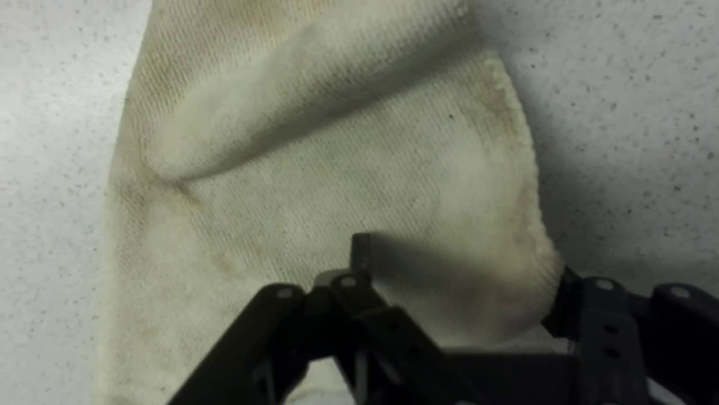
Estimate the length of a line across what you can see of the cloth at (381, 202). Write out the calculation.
Real size ≈ 18.1 cm
Edge pixels: (106, 202), (537, 202)
Size in pixels = 537 - 106 = 431 px
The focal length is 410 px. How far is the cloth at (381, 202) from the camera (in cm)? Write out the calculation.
Depth = focal length · real size / size in pixels = 410 · 18.1 / 431 = 17.2 cm
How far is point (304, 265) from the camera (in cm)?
17.9
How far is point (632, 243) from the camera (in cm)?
16.0
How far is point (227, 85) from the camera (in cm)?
15.7
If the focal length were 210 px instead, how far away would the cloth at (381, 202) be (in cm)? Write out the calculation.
Depth = focal length · real size / size in pixels = 210 · 18.1 / 431 = 8.8 cm
